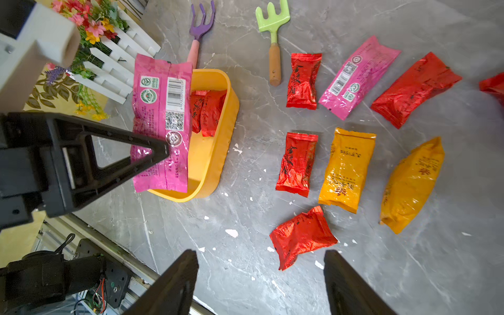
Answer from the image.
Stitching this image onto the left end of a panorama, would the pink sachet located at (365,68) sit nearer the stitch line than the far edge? Yes
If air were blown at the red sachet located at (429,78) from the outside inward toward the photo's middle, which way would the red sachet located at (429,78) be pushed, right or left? Left
